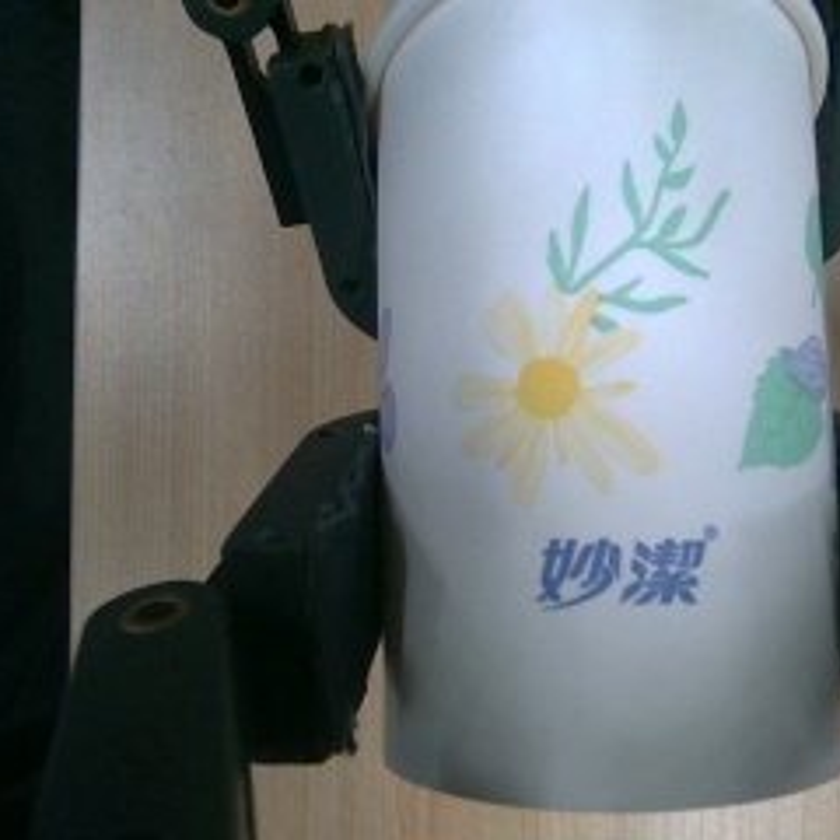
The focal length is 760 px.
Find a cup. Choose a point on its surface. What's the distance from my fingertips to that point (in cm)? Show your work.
Where the fingertips would meet: at (590, 463), depth ≈ 11.2 cm
Cup: at (617, 673), depth ≈ 6.9 cm
Ahead = object depth - fingertip depth = 6.9 - 11.2 = -4.3 cm
Right of the fingertips ≈ -0.1 cm
Down from the fingertips ≈ 1.7 cm
Total distance = √(ahead² + right² + down²) = √((-4.3)² + (-0.1)² + 1.7²) = 4.6 cm
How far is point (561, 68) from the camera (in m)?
0.072
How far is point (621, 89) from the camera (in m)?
0.072
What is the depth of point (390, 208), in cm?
8.3
